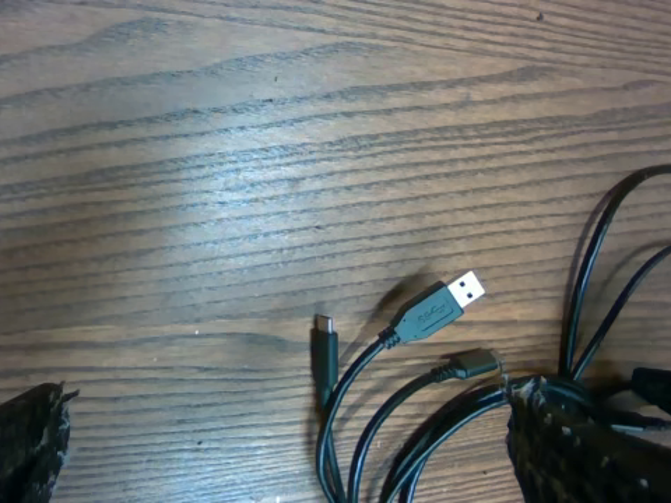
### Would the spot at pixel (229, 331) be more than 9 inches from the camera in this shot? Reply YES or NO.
NO.

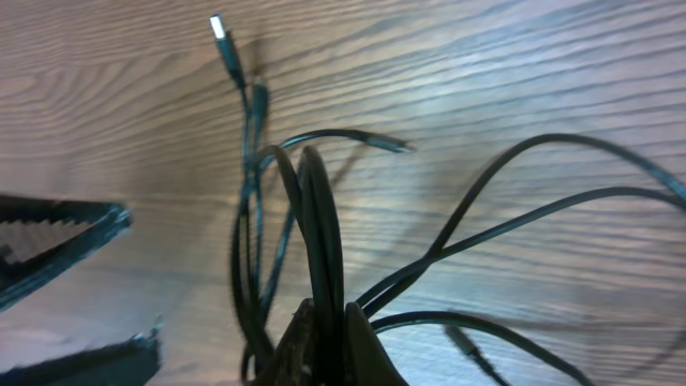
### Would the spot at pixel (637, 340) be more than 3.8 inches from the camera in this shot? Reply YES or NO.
YES.

